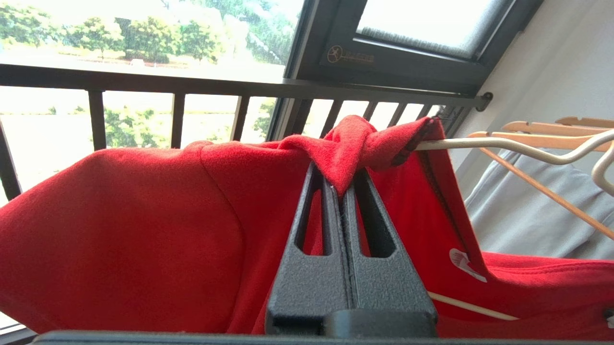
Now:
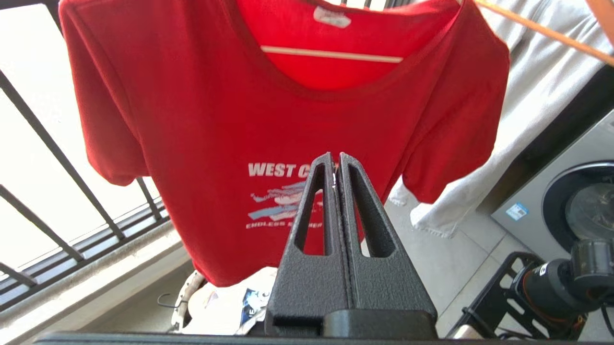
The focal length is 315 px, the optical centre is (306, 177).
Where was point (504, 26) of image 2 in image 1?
[565, 218]
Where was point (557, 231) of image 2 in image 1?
out of view
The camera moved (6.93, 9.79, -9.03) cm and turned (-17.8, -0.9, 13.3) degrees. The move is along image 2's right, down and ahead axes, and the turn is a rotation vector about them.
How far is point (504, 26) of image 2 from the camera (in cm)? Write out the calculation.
Same point in image 1: (565, 218)
Lens distortion: small
With the camera's turn undone = (565, 218) rotated by (17.8, 0.9, -13.3) degrees = (575, 55)
Parallax in x = 575 - 504 = 71 px
Pixels from centre = 575 - 306 = 269 px
Depth = (focal length * move right - pixels from centre * move ahead) / parallax = (315 * 6.93 - 269 * (-9.03)) / 71 = (2182.95 - (-2429.07)) / 71 = 4612.02 / 71 = 65.0 cm
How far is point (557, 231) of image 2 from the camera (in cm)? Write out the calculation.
Same point in image 1: out of view, so can't triangulate
Depth by eye ~ 133.7 cm
